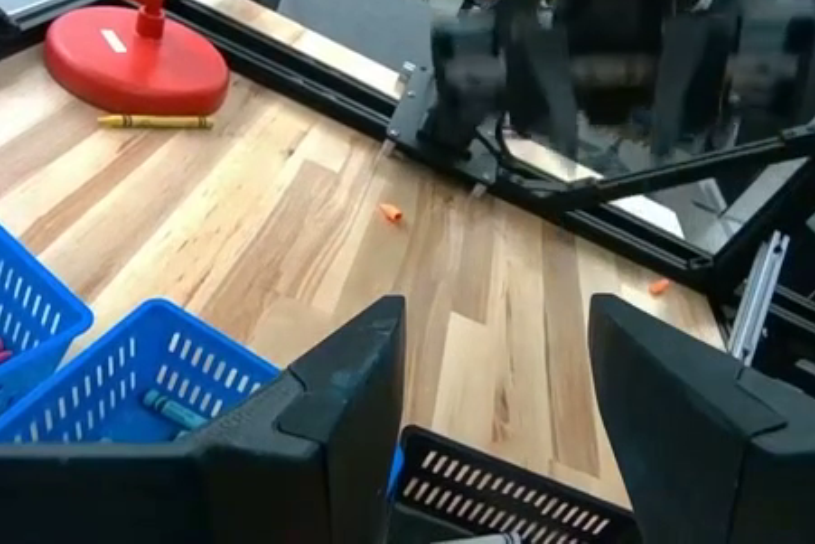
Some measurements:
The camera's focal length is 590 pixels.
Query: In the tool frame, what's the up-or-down component of the offset to the blue crayon at pixel (158, 400) from the tool axis?
[A] 141mm down [B] 141mm up
Result: [A]
Query: Give the horizontal offset in the image from the fingertips to the blue crayon at pixel (158, 400).
[A] 167mm to the left [B] 167mm to the right
Result: [A]
Query: how far do I still have to push forward to be even with the blue crayon at pixel (158, 400)
[A] 164mm [B] 237mm
Result: [A]
